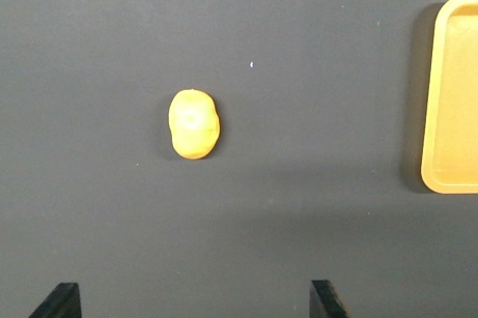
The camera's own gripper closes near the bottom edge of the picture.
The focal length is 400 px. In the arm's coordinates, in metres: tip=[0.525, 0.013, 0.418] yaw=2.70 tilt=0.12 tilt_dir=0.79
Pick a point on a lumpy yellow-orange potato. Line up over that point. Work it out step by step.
Lumpy yellow-orange potato: at (192, 113)
Where the gripper would land: (226, 140)
Gap right in the picture ~ -0.043 m
Gap up in the picture ~ 0.045 m
Picture right, in the arm's axes = (cos(yaw), sin(yaw)) = (cos(2.70), sin(2.70)) = (-0.904, 0.427)
Picture up, in the arm's axes = (-sin(yaw), cos(yaw)) = (-0.427, -0.904)
Move = gap right * picture right + gap up * picture up = -0.043 * (-0.904, 0.427) + 0.045 * (-0.427, -0.904) = (0.020, -0.059) m
Goal = tip + move = (0.525, 0.013) + (0.020, -0.059) = (0.545, -0.046) m
Distance to move = sqrt(0.020**2 + (-0.059)**2) = 0.062 m
Already lined up (within 0.02 m)? 0.062 >= 0.02, so no
